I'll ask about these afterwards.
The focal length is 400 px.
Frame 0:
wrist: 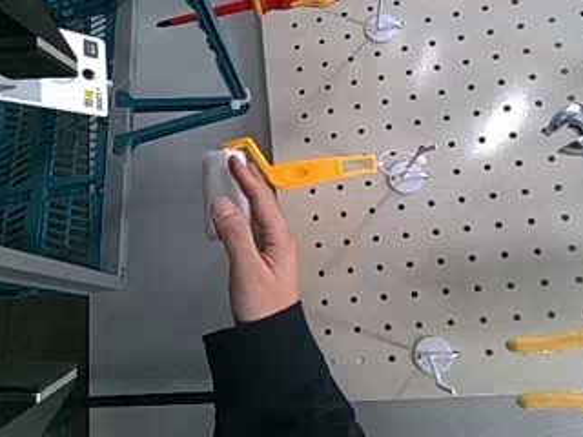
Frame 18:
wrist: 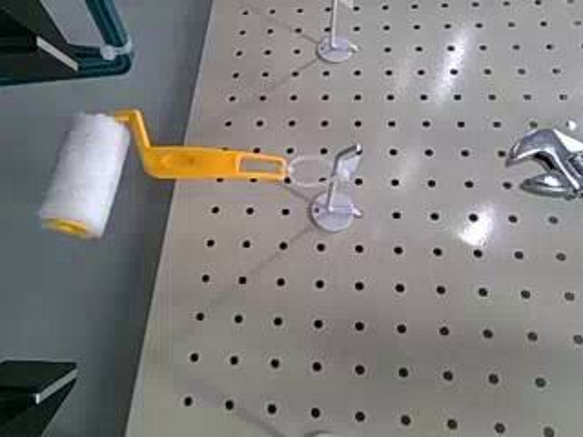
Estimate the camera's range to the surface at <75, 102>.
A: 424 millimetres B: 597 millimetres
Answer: A: 424 millimetres
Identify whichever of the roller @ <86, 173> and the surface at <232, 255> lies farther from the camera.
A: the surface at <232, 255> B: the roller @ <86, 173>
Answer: A: the surface at <232, 255>
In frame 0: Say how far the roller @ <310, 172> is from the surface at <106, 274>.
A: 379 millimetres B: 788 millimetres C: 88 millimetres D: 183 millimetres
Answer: D: 183 millimetres
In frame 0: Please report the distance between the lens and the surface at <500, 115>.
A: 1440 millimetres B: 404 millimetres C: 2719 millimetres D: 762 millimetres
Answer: B: 404 millimetres
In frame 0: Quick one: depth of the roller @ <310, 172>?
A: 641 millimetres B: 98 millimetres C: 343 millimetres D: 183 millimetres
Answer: C: 343 millimetres
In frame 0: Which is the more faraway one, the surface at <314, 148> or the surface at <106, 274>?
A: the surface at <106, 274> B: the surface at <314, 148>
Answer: B: the surface at <314, 148>
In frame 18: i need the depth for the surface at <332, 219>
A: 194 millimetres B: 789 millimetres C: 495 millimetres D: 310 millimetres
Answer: D: 310 millimetres
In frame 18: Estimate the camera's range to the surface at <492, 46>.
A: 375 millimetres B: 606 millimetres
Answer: A: 375 millimetres
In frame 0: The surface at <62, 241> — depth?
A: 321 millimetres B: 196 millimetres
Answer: A: 321 millimetres
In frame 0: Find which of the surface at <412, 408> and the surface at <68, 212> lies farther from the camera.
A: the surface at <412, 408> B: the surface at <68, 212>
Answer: A: the surface at <412, 408>
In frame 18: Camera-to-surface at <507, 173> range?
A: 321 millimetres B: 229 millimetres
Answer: A: 321 millimetres
